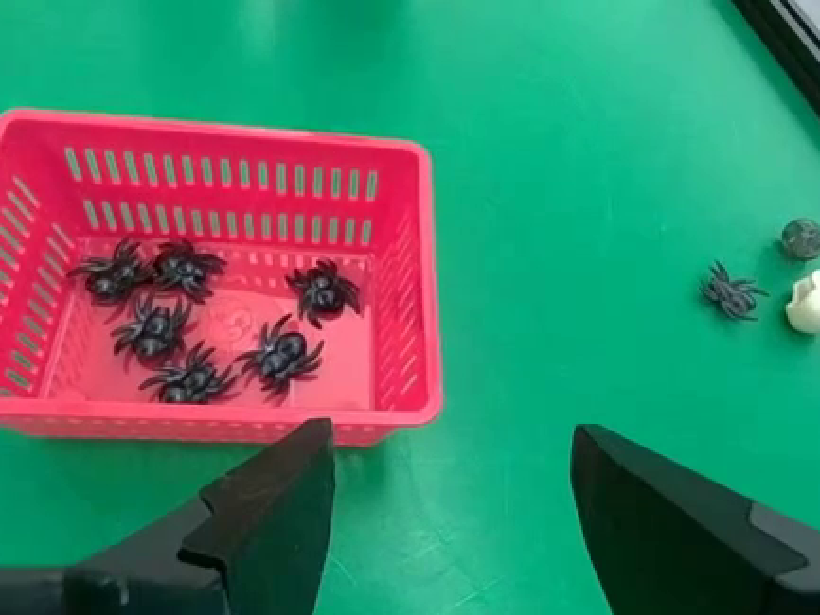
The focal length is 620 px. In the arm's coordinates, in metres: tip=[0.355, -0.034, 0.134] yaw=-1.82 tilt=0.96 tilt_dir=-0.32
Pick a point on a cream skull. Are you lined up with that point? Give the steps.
Cream skull: at (813, 301)
Spot straight below the gripper: (399, 594)
Gap right in the image ≈ 0.188 m
Gap up in the image ≈ 0.127 m
Image right, in the arm's axes = (cos(yaw), sin(yaw)) = (cos(-1.82), sin(-1.82)) = (-0.247, -0.969)
Image up, in the arm's axes = (-sin(yaw), cos(yaw)) = (0.969, -0.247)
Move = gap right × image right + gap up × image up = 0.188 × (-0.247, -0.969) + 0.127 × (0.969, -0.247) = (0.077, -0.214) m
Target = tip + move = (0.355, -0.034) + (0.077, -0.214) = (0.432, -0.248) m
Length of the move = √(0.077² + (-0.214)²) = 0.227 m
Lined up (within 0.02 m)? 0.227 ≥ 0.02, so no
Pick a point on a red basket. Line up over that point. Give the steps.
Red basket: at (413, 284)
Spot straight below the gripper: (399, 594)
Gap right in the image ≈ 0.000 m
Gap up in the image ≈ 0.091 m
Image right, in the arm's axes = (cos(yaw), sin(yaw)) = (cos(-1.82), sin(-1.82)) = (-0.247, -0.969)
Image up, in the arm's axes = (-sin(yaw), cos(yaw)) = (0.969, -0.247)
Move = gap right × image right + gap up × image up = 0.000 × (-0.247, -0.969) + 0.091 × (0.969, -0.247) = (0.088, -0.022) m
Target = tip + move = (0.355, -0.034) + (0.088, -0.022) = (0.443, -0.056) m
Length of the move = √(0.088² + (-0.022)²) = 0.091 m
Lined up before moving (within 0.02 m)? 0.091 ≥ 0.02, so no
